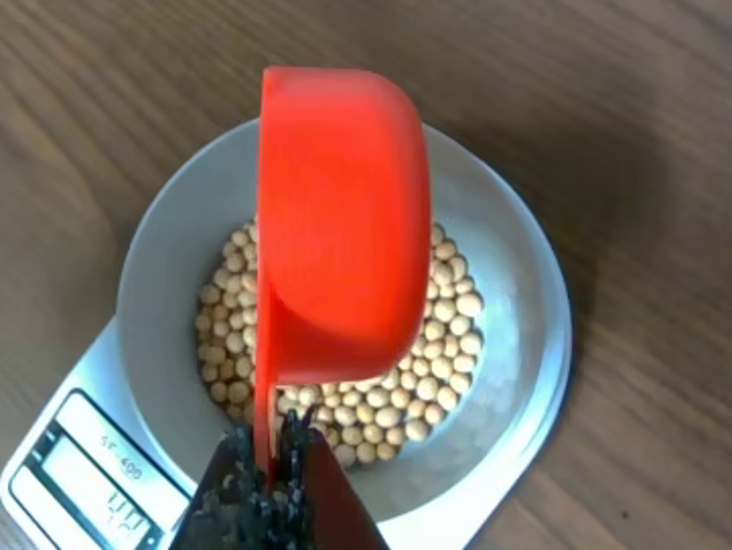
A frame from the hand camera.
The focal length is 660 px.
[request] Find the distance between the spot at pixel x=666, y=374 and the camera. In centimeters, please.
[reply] 25.1 cm.
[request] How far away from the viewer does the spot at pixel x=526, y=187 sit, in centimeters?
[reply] 26.9 cm.
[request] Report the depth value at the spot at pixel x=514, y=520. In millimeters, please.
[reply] 246 mm.
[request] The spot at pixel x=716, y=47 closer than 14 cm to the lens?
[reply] No.
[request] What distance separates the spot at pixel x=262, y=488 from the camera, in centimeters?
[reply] 8.3 cm.
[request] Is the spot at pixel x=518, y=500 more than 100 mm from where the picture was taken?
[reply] Yes.
